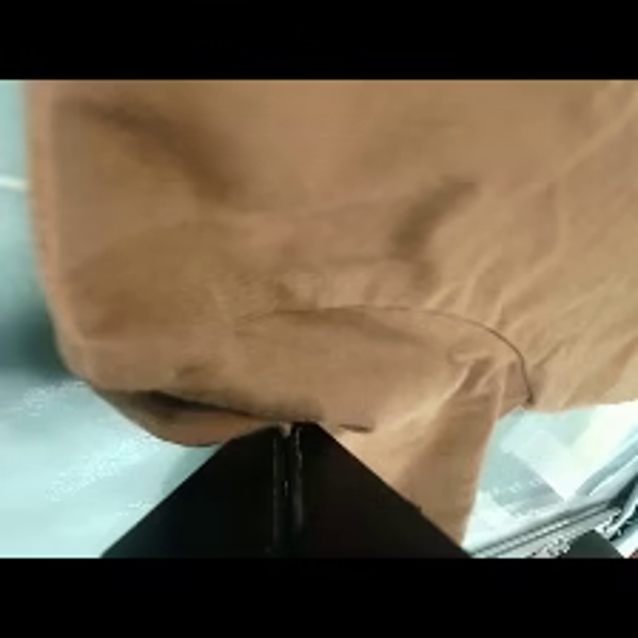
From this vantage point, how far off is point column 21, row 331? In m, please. 0.121 m
